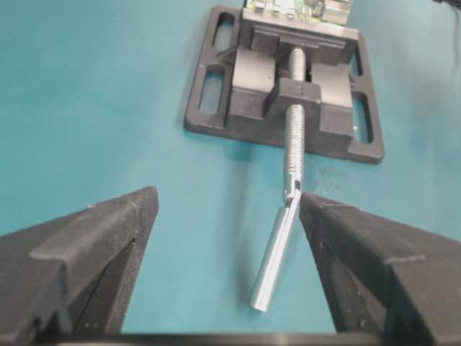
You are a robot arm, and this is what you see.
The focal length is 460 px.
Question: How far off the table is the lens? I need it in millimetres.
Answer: 258 mm.

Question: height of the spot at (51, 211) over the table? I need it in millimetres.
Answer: 0 mm.

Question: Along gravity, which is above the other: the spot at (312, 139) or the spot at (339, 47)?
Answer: The spot at (339, 47).

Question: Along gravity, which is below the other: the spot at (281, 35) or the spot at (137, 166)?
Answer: The spot at (137, 166).

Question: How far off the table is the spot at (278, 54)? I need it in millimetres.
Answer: 33 mm.

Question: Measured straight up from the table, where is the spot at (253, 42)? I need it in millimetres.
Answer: 37 mm.

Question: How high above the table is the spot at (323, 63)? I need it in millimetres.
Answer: 30 mm.

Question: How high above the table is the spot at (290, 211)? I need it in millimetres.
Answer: 40 mm.

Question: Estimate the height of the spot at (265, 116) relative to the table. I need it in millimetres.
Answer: 30 mm.

